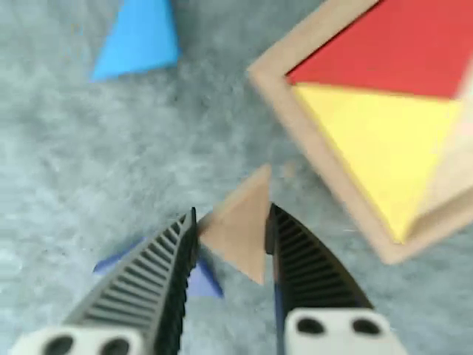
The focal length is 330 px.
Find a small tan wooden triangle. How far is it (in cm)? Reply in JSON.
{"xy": [240, 230], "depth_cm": 12.1}
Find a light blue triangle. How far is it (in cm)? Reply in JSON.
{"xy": [140, 37], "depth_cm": 11.7}
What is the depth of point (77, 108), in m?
0.139
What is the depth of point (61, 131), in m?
0.143
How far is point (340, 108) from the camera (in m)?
0.132
